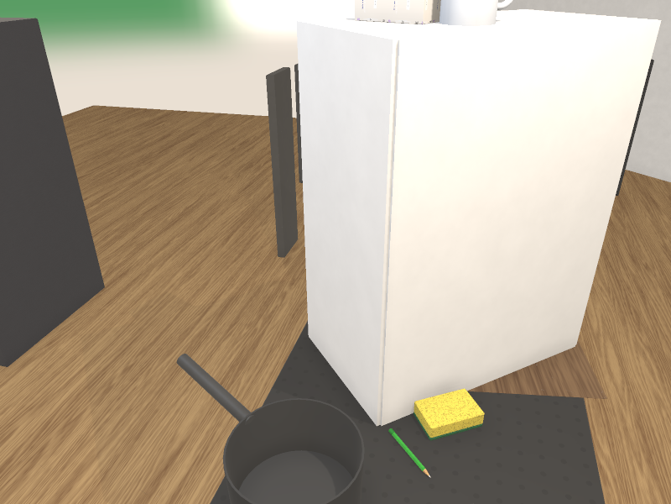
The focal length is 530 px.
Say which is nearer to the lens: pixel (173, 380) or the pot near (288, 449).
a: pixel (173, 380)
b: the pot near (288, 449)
b
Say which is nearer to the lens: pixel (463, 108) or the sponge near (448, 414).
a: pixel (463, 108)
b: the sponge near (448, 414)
a
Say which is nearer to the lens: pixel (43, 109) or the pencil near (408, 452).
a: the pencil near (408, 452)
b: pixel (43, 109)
a
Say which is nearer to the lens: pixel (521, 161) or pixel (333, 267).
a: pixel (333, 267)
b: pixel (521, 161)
b
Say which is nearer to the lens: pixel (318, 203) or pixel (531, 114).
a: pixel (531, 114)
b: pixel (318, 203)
a
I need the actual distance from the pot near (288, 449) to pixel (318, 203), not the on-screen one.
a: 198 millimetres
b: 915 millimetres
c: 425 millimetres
c
